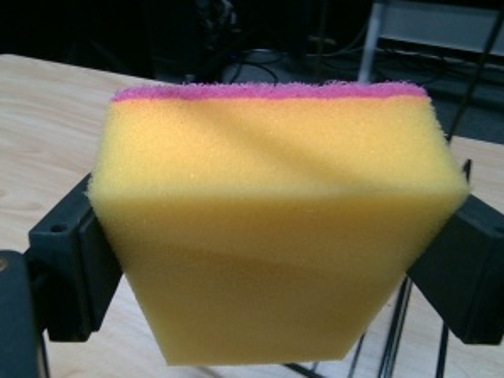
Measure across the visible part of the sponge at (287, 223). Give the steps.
Real size ≈ 6.2 cm
Opposite edges: (104, 225), (444, 222)
Size in the image = √((444 - 104)² + (225 - 222)²) = 340 px
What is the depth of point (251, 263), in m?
0.074
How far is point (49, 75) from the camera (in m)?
0.536
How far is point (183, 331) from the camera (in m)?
0.101
